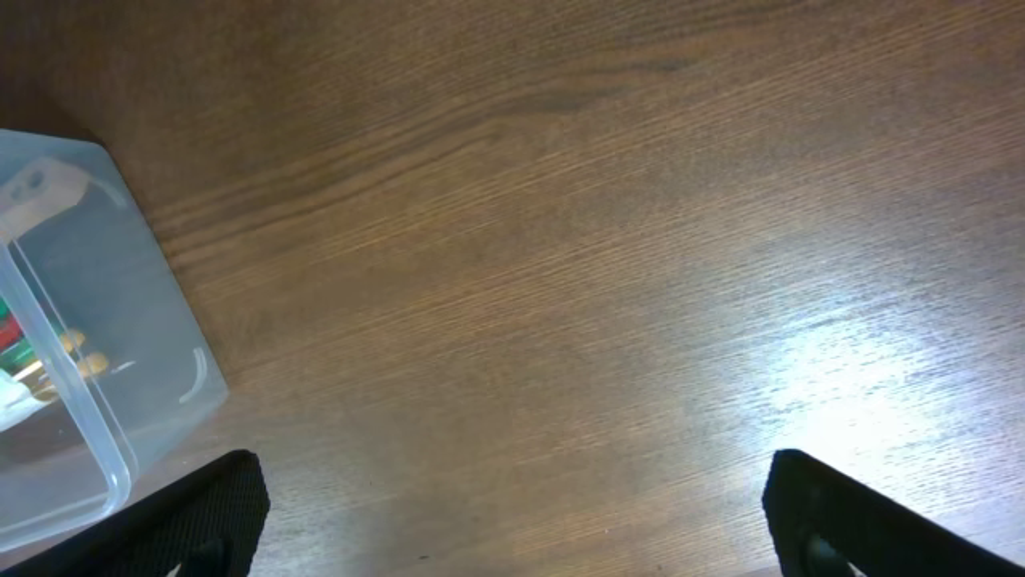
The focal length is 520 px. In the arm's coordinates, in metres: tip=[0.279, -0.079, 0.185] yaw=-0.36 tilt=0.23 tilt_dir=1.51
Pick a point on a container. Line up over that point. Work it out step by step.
Container: at (112, 382)
Where the gripper would land: (534, 276)
Error right in the image ≈ -0.189 m
Error up in the image ≈ -0.039 m
Image right, in the arm's axes = (cos(yaw), sin(yaw)) = (cos(-0.36), sin(-0.36)) = (0.936, -0.352)
Image up, in the arm's axes = (-sin(yaw), cos(yaw)) = (0.352, 0.936)
Move = error right × image right + error up × image up = -0.189 × (0.936, -0.352) + (-0.039) × (0.352, 0.936) = (-0.191, 0.030) m
Goal = tip + move = (0.279, -0.079) + (-0.191, 0.030) = (0.088, -0.049) m
Distance to move = √((-0.191)² + 0.030²) = 0.193 m
Already lined up (within 0.02 m)? 0.193 ≥ 0.02, so no
